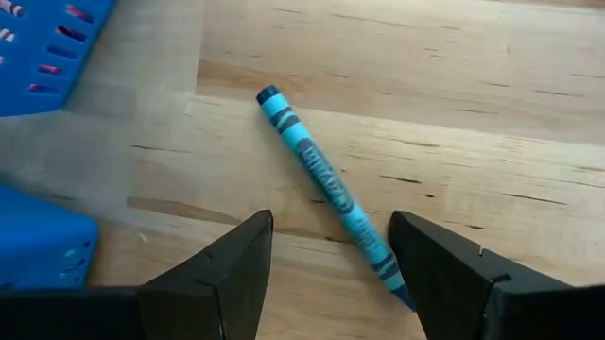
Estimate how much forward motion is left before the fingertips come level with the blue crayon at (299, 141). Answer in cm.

0.7 cm.

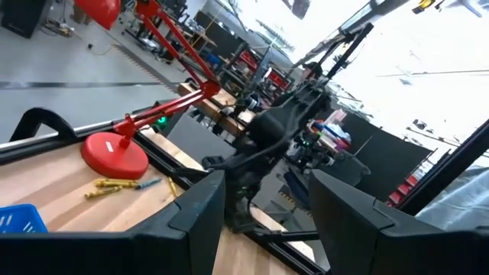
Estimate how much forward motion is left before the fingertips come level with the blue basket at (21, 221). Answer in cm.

15.7 cm.

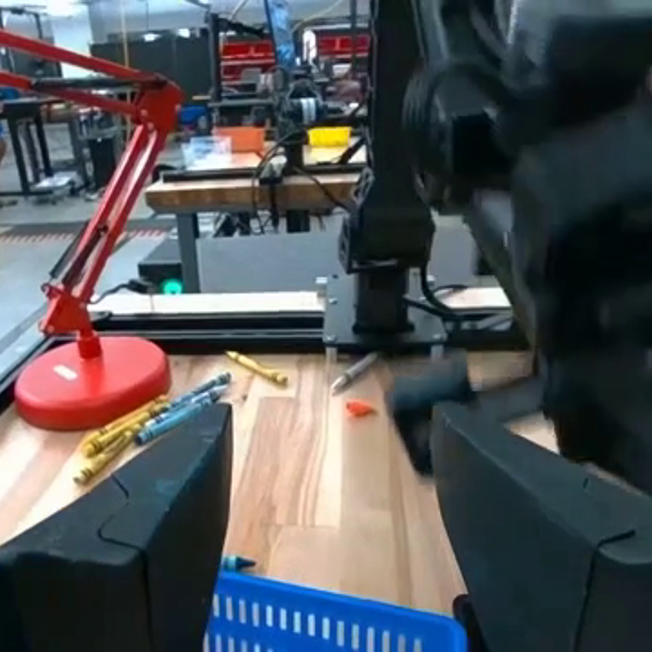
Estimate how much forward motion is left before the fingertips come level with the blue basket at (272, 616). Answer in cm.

12.3 cm.

